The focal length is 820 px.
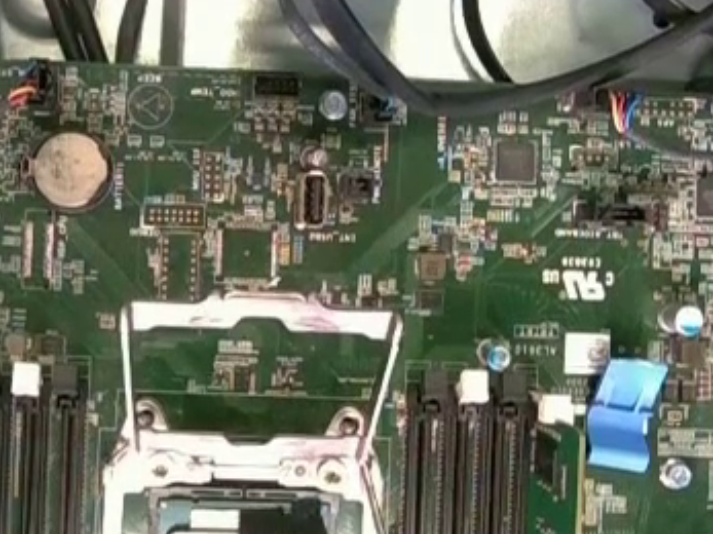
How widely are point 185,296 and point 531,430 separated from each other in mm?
99

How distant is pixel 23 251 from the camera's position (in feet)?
0.695

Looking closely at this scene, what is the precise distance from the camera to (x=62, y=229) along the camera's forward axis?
0.214 metres

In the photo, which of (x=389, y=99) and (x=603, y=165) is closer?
(x=389, y=99)

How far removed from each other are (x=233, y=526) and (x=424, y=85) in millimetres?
131

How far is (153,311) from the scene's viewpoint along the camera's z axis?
0.214m

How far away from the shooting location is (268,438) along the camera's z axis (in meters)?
0.221

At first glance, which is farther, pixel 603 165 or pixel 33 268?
pixel 603 165

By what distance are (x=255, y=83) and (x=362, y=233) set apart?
0.050 meters

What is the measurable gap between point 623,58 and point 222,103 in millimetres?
108

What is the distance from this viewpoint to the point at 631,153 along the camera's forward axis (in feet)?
0.790

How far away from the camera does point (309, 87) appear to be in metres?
0.224

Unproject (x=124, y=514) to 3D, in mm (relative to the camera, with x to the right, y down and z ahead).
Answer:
(-62, 67, 218)

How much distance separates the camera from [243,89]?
221 millimetres

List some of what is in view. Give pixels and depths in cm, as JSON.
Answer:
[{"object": "cpu cover", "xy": [261, 313], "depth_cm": 21.9}]

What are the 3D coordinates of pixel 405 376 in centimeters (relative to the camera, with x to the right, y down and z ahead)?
(1.3, 3.0, 23.1)

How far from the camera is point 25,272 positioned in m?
0.212
